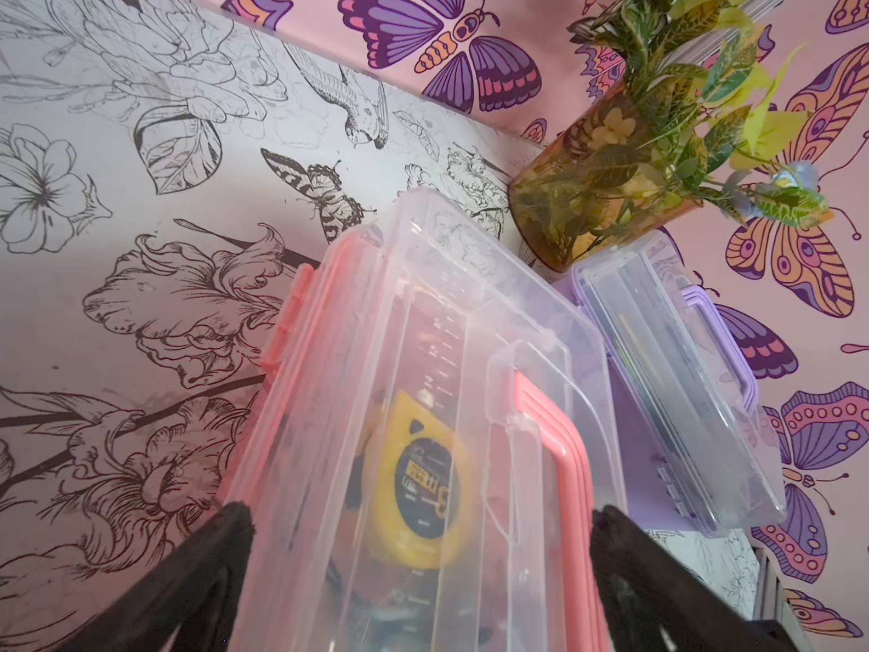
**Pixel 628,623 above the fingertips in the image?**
No.

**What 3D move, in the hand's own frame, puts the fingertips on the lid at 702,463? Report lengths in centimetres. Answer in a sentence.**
You'd move 24.2 cm to the right, 16.3 cm down and 16.8 cm forward.

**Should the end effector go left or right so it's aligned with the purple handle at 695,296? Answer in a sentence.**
With respect to the fingers, the purple handle at 695,296 is located on the right.

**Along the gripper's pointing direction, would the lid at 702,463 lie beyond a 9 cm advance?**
Yes.

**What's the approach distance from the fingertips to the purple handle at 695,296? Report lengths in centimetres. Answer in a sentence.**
Looking down the gripper's axis, the fingertips are behind the purple handle at 695,296 by 27.9 cm.

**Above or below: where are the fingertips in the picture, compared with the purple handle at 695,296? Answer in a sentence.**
The fingertips appear below the purple handle at 695,296 in the picture.

